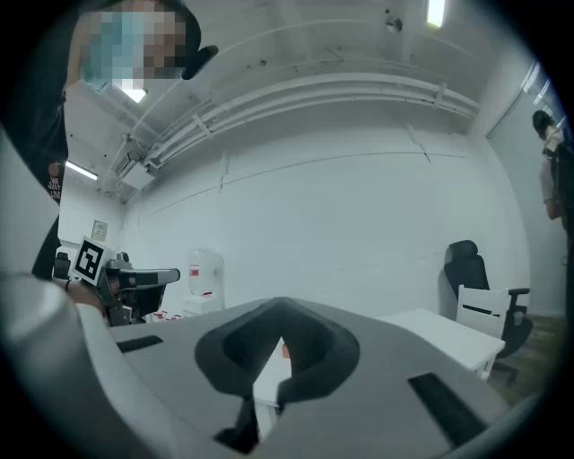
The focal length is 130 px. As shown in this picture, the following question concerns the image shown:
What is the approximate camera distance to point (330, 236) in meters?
1.10

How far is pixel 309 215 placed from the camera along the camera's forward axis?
118.3cm

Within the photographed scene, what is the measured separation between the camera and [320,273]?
1049 millimetres

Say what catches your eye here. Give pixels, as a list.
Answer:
- water dispenser (204, 277)

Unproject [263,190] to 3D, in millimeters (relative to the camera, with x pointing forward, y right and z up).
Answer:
(1374, -237, 421)

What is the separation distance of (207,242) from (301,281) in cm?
111.8

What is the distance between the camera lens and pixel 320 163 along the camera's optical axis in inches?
50.27

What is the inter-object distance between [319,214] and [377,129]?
1.32 meters

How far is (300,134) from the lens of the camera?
1450mm

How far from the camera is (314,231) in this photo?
114.1cm

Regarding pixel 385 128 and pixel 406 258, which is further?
pixel 385 128

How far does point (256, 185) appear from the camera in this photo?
1416mm

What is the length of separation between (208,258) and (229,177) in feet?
3.30

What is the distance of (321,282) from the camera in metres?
1.03

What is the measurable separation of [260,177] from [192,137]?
1131 millimetres

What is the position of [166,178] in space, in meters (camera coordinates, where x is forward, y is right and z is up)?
(2.058, -2.348, 1.022)

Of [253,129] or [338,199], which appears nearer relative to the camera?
[338,199]
